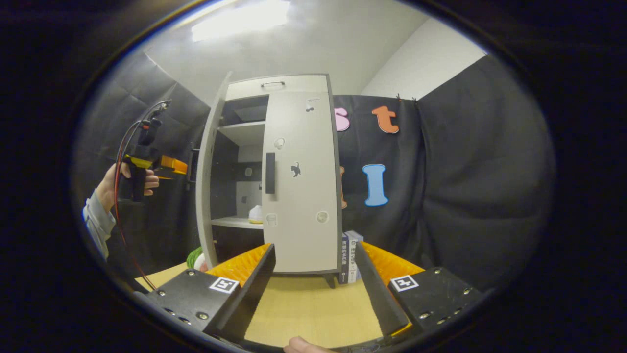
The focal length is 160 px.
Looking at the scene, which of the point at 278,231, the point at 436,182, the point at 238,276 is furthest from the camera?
the point at 436,182

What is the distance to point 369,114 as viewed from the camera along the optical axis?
1.087 meters

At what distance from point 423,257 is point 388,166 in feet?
2.938

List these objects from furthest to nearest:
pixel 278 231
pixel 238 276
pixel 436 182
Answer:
pixel 436 182 > pixel 278 231 > pixel 238 276

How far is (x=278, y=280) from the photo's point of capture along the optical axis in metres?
0.612

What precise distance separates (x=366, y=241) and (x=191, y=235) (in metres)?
1.358

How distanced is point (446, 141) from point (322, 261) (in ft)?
3.748

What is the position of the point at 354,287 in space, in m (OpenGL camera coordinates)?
(0.180, -0.549, -0.536)

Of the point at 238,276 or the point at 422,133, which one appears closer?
the point at 238,276

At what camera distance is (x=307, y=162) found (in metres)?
0.539

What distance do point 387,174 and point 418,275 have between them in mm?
1070

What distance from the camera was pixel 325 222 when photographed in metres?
0.517

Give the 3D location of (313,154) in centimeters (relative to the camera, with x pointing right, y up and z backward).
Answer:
(-0.2, 10.4, -54.5)

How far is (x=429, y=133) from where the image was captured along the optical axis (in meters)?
0.929

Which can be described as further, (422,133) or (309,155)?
(422,133)

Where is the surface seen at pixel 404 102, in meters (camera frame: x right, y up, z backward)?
(0.790, 0.769, -1.046)

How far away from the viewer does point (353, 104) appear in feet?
3.673

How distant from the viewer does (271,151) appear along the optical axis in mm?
532

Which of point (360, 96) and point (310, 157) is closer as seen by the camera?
point (310, 157)

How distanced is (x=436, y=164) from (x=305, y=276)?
1185 mm

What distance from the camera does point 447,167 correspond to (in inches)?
30.90

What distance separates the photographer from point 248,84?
2.054 ft

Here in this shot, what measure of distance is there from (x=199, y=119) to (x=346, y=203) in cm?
152.8
